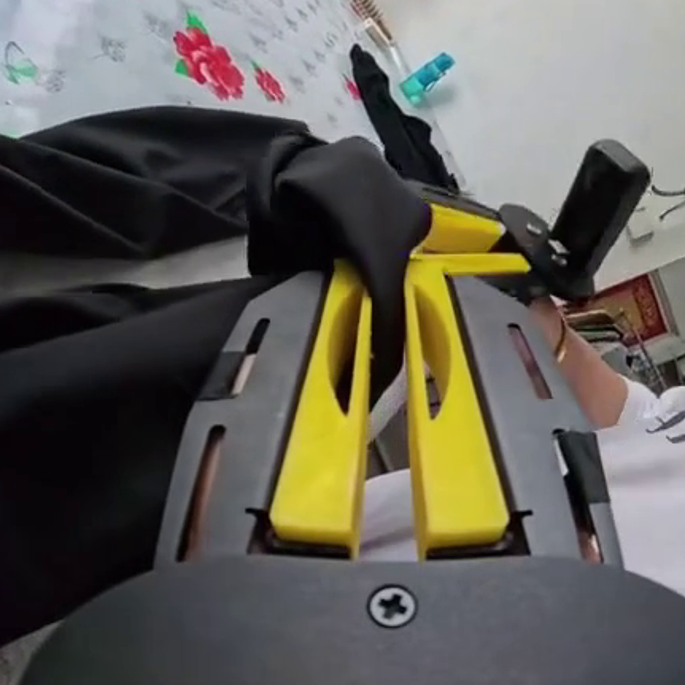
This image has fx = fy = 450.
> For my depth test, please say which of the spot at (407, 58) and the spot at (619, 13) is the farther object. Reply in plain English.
Between the spot at (407, 58) and the spot at (619, 13), the more distant from the lens is the spot at (407, 58).
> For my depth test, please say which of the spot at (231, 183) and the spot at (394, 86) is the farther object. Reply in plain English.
Between the spot at (231, 183) and the spot at (394, 86), the more distant from the lens is the spot at (394, 86).
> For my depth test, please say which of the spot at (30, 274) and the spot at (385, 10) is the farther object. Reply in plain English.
Between the spot at (30, 274) and the spot at (385, 10), the more distant from the lens is the spot at (385, 10).
